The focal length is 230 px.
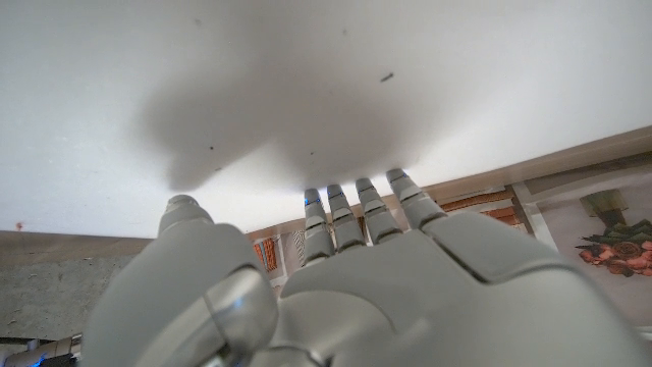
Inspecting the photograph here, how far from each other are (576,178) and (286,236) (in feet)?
2.473

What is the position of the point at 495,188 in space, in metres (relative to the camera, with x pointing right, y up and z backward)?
(0.352, 0.003, -0.458)

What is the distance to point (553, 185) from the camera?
0.400 metres

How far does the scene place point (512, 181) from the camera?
41.8cm

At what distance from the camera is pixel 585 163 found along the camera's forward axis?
353 millimetres

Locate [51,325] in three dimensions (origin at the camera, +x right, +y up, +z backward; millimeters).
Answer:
(-659, -306, -555)

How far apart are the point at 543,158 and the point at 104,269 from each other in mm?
1015

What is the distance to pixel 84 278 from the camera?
0.622m

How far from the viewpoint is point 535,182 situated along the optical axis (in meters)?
0.420

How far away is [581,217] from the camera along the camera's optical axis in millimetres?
370

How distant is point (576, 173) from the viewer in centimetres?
38.4

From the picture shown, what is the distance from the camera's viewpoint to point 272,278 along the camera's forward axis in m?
0.873

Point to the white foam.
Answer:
(305, 83)
